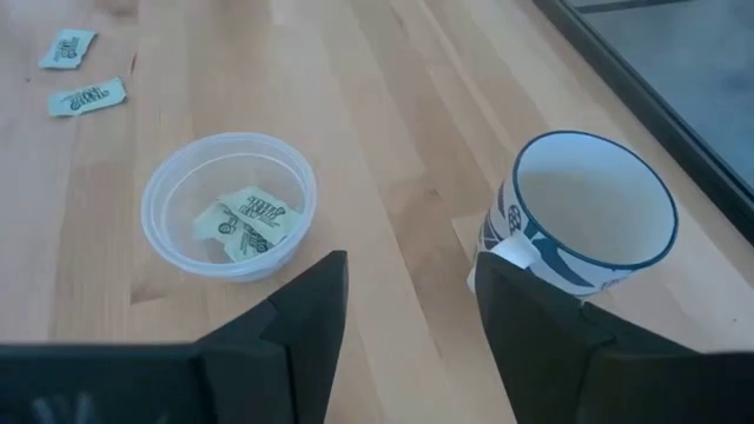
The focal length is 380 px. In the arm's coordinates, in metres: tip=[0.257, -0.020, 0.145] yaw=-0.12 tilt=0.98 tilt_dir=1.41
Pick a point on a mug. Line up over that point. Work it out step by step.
Mug: at (580, 224)
Going straight down, the gripper lands at: (378, 386)
Error right in the image ≈ 0.124 m
Error up in the image ≈ 0.084 m
Image right, in the arm's axes = (cos(yaw), sin(yaw)) = (cos(-0.12), sin(-0.12)) = (0.993, -0.120)
Image up, in the arm's axes = (-sin(yaw), cos(yaw)) = (0.120, 0.993)
Move = error right × image right + error up × image up = 0.124 × (0.993, -0.120) + 0.084 × (0.120, 0.993) = (0.133, 0.069) m
Goal = tip + move = (0.257, -0.020) + (0.133, 0.069) = (0.390, 0.049) m
Length of the move = √(0.133² + 0.069²) = 0.150 m
Lined up to begin with (within 0.02 m)? 0.150 ≥ 0.02, so no
